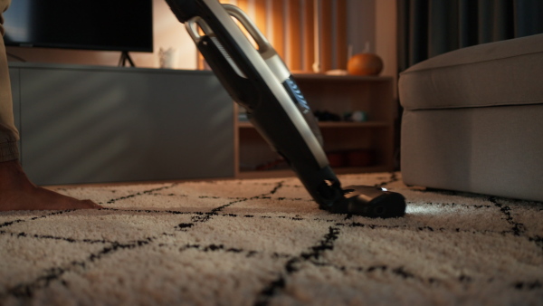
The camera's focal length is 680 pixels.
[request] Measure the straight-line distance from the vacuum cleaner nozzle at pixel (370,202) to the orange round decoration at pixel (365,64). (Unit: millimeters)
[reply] approx 1649 millimeters
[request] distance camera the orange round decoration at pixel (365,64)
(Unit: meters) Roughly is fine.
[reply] Looks like 3.59 meters.
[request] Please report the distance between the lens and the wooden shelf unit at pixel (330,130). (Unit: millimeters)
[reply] Maybe 3898 millimeters.
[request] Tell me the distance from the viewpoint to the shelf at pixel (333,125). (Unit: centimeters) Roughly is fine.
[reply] Roughly 349 centimeters from the viewpoint.
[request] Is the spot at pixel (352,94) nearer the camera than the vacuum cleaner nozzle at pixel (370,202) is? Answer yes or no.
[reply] No.
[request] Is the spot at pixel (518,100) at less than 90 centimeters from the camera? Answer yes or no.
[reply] No.
